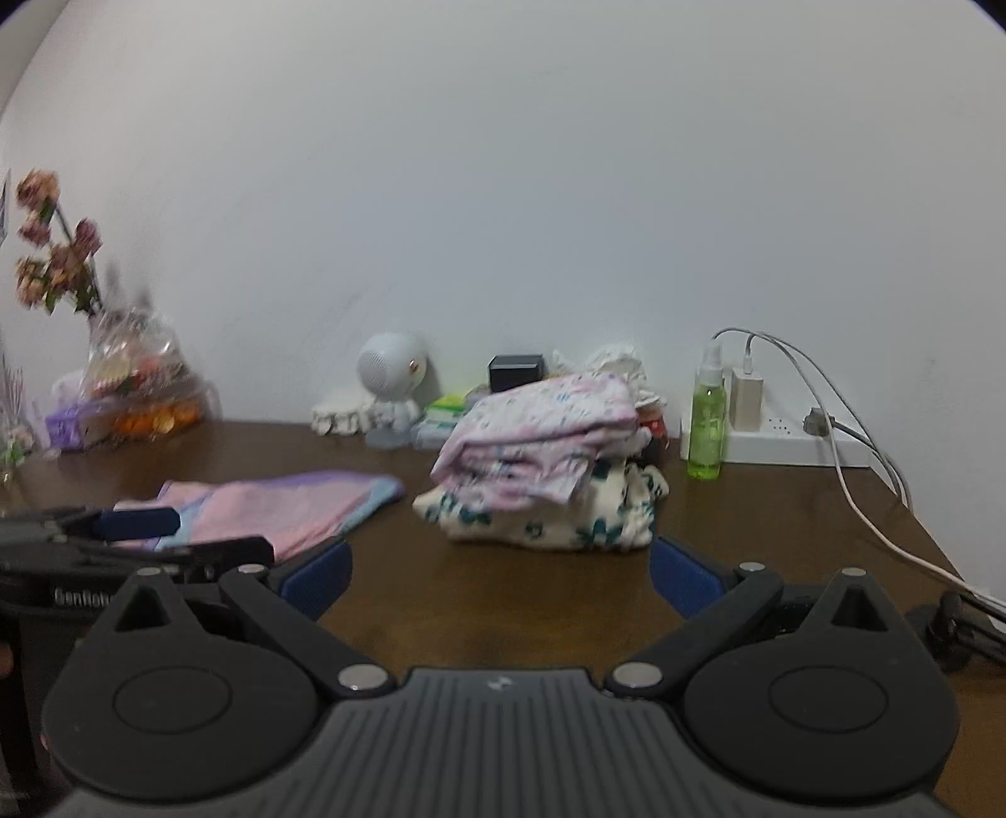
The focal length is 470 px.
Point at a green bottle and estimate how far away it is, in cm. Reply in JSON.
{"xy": [710, 393], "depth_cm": 40.1}
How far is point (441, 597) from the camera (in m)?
0.282
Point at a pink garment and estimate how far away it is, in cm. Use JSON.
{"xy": [529, 444], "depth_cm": 29.2}
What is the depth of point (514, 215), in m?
0.488
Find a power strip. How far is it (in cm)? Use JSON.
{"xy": [780, 441], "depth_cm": 41.3}
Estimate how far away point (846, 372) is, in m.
0.409
